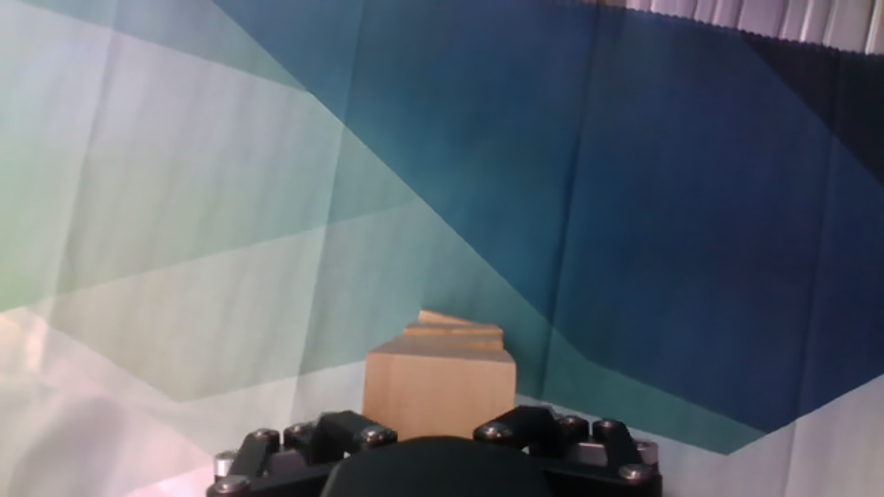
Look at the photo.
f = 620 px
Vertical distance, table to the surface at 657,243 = 0.0 centimeters
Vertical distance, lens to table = 54.0 centimeters
